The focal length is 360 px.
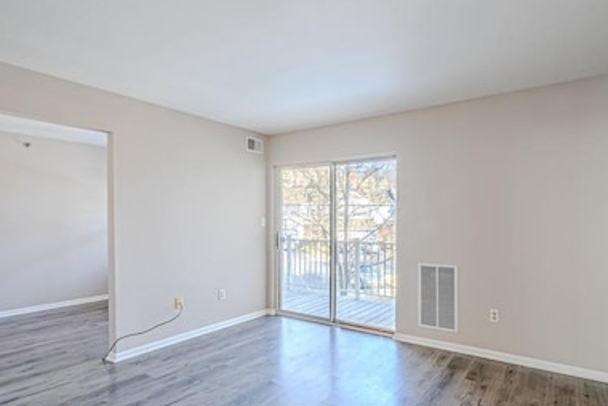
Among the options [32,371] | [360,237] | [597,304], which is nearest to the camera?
[597,304]

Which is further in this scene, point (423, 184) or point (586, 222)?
point (423, 184)

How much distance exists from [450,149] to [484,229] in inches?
33.8

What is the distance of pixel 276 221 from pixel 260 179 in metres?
0.60

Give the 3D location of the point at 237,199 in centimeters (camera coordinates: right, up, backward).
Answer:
(-79, 3, -471)

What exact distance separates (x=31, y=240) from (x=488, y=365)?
599cm

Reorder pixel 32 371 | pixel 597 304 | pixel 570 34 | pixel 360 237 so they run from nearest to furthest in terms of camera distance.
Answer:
1. pixel 570 34
2. pixel 597 304
3. pixel 32 371
4. pixel 360 237

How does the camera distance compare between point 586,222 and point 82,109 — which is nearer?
point 586,222

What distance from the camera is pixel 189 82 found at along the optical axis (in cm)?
324

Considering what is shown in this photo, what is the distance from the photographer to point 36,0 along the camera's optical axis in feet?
6.95

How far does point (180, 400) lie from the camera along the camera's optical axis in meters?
2.68

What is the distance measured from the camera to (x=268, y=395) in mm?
2684

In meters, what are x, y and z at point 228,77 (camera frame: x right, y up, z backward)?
(-0.58, 1.01, -3.08)

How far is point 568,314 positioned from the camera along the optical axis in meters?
2.76

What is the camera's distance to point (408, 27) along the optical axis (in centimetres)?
216

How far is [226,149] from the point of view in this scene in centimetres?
459

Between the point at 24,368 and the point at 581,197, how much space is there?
496 centimetres

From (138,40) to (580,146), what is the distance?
3.38 m

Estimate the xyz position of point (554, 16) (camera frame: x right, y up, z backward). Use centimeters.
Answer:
(142, 104, -195)

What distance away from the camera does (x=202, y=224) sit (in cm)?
429

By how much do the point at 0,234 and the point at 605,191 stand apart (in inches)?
270

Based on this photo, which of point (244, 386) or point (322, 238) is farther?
point (322, 238)

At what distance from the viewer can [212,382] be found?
9.65ft
